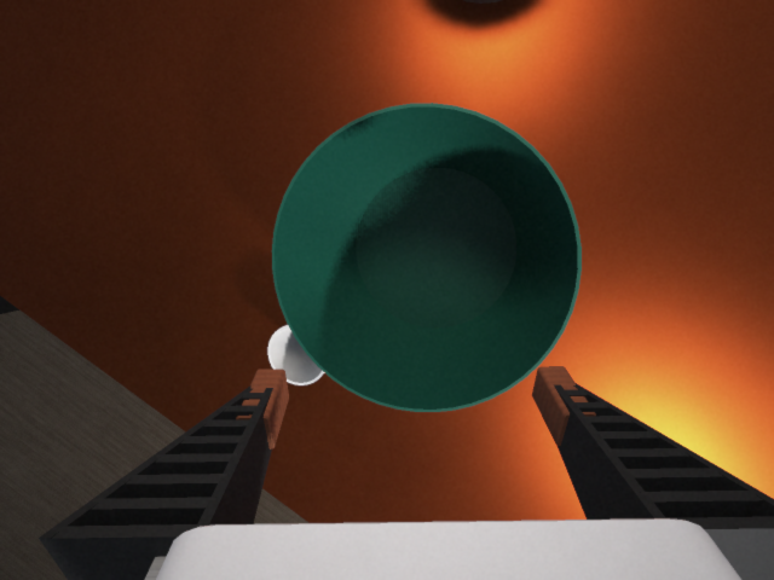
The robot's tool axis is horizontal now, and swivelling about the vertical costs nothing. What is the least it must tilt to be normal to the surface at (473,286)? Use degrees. ~90 deg
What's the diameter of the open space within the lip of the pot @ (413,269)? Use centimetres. ~17.7 centimetres
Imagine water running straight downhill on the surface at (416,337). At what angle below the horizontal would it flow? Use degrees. ~70 deg
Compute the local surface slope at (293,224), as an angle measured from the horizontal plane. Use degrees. ~88 deg
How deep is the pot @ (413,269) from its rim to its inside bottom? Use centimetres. ~11.2 centimetres
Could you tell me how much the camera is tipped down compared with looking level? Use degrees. ~73 deg
